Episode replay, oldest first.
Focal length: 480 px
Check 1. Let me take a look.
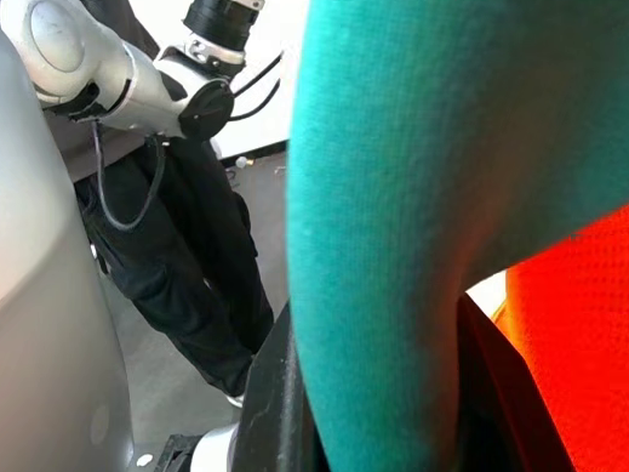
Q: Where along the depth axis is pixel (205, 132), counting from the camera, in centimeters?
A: 42.6 cm
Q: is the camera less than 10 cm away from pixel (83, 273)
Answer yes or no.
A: no
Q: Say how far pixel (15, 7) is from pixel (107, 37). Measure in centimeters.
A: 6.3 cm
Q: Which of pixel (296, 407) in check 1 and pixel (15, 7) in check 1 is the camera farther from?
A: pixel (15, 7) in check 1
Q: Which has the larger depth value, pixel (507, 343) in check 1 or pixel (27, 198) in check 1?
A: pixel (27, 198) in check 1
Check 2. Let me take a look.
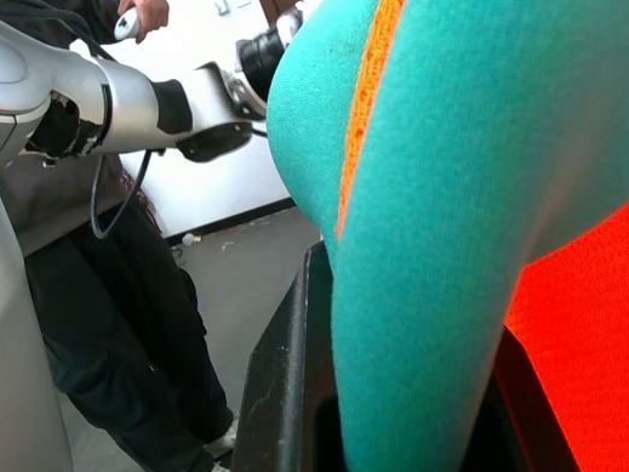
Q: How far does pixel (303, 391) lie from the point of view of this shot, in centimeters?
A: 6.2 cm
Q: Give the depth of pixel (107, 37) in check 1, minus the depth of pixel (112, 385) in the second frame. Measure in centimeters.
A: -57.3 cm
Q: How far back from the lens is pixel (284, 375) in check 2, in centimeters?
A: 6.5 cm
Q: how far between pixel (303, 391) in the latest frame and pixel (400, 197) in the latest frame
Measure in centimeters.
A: 2.8 cm
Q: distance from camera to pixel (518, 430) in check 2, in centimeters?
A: 6.1 cm
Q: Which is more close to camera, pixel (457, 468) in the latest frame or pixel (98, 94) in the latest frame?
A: pixel (457, 468) in the latest frame
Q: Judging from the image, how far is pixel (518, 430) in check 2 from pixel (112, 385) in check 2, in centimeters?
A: 94.9 cm
